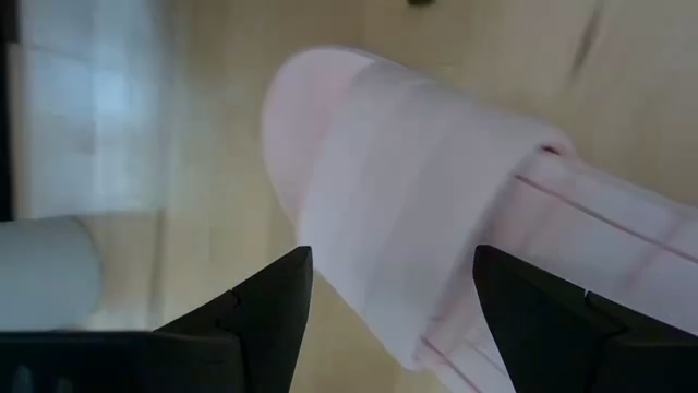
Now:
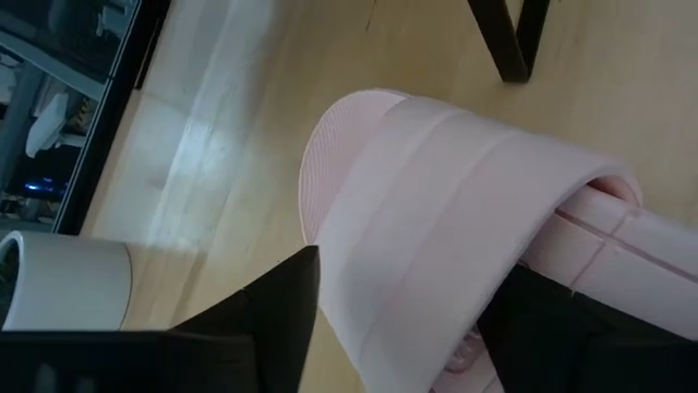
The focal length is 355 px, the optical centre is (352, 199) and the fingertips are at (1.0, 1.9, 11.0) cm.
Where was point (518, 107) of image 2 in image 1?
[429, 29]
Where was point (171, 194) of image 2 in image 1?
[107, 158]
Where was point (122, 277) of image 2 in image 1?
[86, 249]
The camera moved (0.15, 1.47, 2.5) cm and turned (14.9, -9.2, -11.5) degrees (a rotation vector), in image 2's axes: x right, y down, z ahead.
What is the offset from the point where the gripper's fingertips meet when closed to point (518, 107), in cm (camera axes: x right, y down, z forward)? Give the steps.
Same point in image 1: (429, 29)
Lens distortion: small
Corrected for the turn = (429, 29) rotated by (-14.9, 9.2, 11.5) degrees = (506, 149)
Shift in y = 149 − 107 = 42 px
Pixels from centre = 149 − 199 = -50 px
Depth = (focal length × move down − pixels from centre × move ahead) / shift = (355 × 1.47 − (-50) × 2.5) / 42 = (521.85 − (-125)) / 42 = 646.85 / 42 = 15.4 cm
Right of the camera = (x − centre x) × depth / focal length = (518 − 352) × 15.4 / 355 = 7.2 cm
Down from the camera = (y − centre y) × depth / focal length = (107 − 199) × 15.4 / 355 = -4.0 cm
Offset = (right, down, depth) − fingertips = (7.2, -4.0, 15.4) − (1.0, 1.9, 11.0) = (6.2, -5.9, 4.4) cm
Would closing now pinch that exact spot? no
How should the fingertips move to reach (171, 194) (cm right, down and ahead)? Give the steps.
Same point in image 1: (107, 158)
Lens distortion: small, but the shift is too small to rely on once the turn is undone
Depth by eye ≈ 29.8 cm
Right of the camera = (x − centre x) × depth / focal length = (171 − 352) × 29.8 / 355 = -15.2 cm
Down from the camera = (y − centre y) × depth / focal length = (194 − 199) × 29.8 / 355 = -0.4 cm
Offset = (right, down, depth) − fingertips = (-15.2, -0.4, 29.8) − (1.0, 1.9, 11.0) = (-16.2, -2.3, 18.8) cm
Would closing now pinch that exact spot? no
